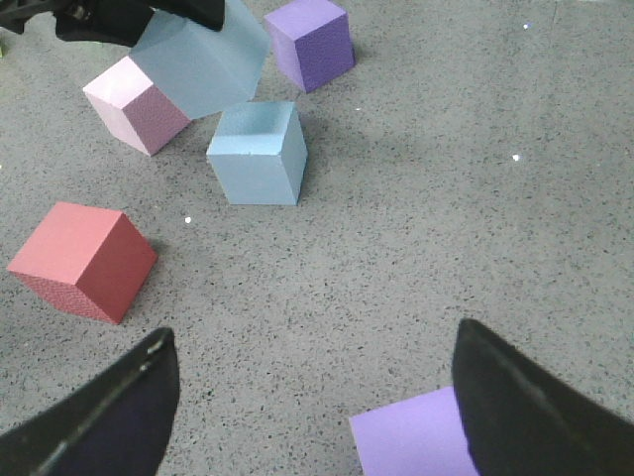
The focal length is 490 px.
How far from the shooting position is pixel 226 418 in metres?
0.311

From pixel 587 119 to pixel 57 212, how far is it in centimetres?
42.6

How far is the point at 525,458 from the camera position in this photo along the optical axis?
0.083 meters

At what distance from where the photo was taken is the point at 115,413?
0.082m

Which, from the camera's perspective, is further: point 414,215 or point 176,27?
point 414,215

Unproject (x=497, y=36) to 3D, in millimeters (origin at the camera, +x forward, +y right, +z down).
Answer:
(495, 185, -191)

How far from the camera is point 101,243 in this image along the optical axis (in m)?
0.337

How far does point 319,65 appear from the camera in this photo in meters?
0.477

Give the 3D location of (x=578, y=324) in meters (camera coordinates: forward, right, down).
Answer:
(0.309, 0.165, 0.062)

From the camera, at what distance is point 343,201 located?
1.312 feet

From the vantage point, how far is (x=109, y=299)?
1.153 feet

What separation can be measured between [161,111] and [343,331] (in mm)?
274

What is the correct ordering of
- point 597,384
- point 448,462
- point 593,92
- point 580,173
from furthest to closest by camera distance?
point 593,92, point 580,173, point 597,384, point 448,462

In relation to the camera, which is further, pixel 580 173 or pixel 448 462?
pixel 580 173

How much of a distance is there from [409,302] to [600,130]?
0.222 m

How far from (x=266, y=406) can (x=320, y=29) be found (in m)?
0.329

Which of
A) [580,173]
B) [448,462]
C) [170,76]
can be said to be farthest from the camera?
[580,173]

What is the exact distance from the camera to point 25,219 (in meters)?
0.450

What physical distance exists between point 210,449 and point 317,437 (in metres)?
0.066

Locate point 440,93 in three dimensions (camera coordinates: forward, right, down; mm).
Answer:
(459, 118, -124)

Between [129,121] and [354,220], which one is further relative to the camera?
[129,121]

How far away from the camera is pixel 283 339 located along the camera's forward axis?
13.23 inches

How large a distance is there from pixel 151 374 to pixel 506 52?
48.3 cm
